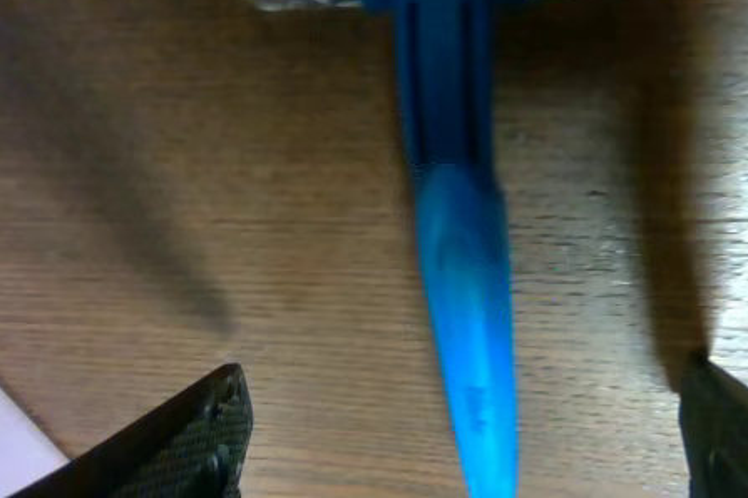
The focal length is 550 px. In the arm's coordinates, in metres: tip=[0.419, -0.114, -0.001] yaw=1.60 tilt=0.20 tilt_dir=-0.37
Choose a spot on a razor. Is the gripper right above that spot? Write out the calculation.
Razor: at (455, 231)
Spot straight below the gripper: (449, 394)
Offset right in the picture ≈ 0.001 m
Offset up in the picture ≈ 0.047 m
Picture right, in the arm's axes = (cos(yaw), sin(yaw)) = (cos(1.60), sin(1.60)) = (-0.029, 1.000)
Picture up, in the arm's axes = (-sin(yaw), cos(yaw)) = (-1.000, -0.029)
Move = offset right × picture right + offset up × picture up = 0.001 × (-0.029, 1.000) + 0.047 × (-1.000, -0.029) = (-0.047, 0.000) m
Target = tip + move = (0.419, -0.114) + (-0.047, 0.000) = (0.372, -0.114) m
Distance to move = √((-0.047)² + 0.000²) = 0.047 m
Lined up (within 0.02 m)? 0.047 ≥ 0.02, so no
